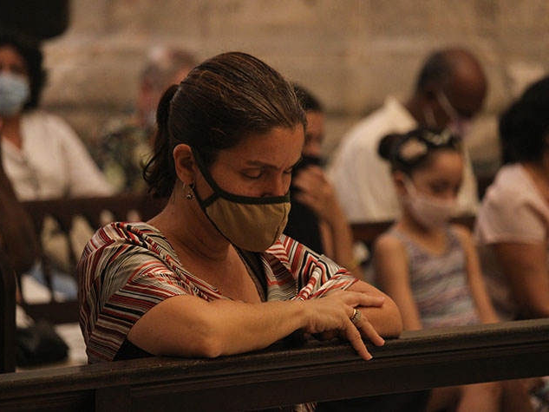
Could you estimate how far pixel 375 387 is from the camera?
3.58 meters

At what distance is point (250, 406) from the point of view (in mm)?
3338

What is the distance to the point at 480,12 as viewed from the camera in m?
16.4

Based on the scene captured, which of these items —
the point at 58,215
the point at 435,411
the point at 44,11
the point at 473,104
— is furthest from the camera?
the point at 44,11

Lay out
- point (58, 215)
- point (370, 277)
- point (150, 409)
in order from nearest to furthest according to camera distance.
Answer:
point (150, 409) < point (370, 277) < point (58, 215)

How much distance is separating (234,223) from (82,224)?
7330mm

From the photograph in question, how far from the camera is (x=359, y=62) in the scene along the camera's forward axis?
15.9 meters

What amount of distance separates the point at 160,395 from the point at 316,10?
42.4 feet

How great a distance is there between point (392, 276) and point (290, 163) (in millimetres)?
3181

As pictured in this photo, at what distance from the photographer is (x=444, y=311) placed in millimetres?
7113

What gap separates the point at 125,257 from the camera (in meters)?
3.64

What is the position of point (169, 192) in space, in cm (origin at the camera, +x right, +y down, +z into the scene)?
(-24, -3, 424)

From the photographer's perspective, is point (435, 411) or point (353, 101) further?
point (353, 101)

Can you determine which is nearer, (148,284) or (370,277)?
(148,284)

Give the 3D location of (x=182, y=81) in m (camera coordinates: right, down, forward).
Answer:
(-0.20, -0.27, 3.94)

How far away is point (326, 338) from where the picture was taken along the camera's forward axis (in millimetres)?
3635

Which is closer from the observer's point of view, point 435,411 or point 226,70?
point 226,70

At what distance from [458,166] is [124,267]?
13.8ft

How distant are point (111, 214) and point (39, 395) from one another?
7.07 m

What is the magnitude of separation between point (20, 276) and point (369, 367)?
15.2 feet

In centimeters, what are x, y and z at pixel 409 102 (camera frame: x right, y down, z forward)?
(93, -71, 1277)

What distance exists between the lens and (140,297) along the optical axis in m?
3.49

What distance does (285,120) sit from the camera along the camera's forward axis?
12.4 feet
